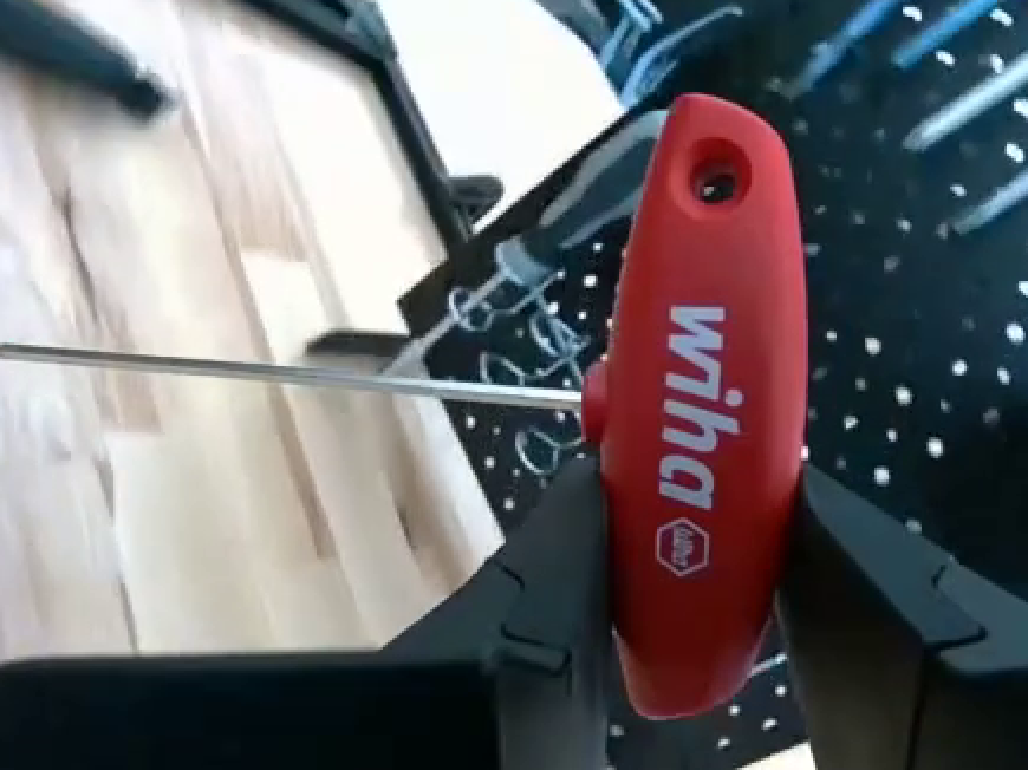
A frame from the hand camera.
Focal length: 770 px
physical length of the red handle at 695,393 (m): 0.078
